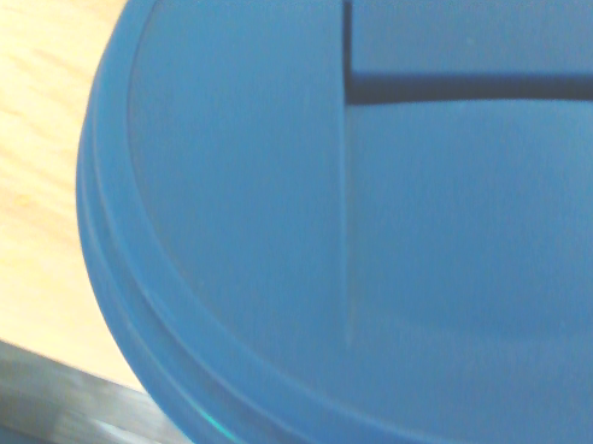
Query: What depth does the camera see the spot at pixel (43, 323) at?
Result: 421 mm
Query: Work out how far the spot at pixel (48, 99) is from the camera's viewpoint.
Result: 439 mm
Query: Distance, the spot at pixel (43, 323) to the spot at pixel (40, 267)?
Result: 32 mm
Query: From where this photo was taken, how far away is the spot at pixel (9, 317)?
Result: 423 mm
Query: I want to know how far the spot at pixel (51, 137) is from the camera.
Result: 436 mm
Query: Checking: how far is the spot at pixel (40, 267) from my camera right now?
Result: 426 mm
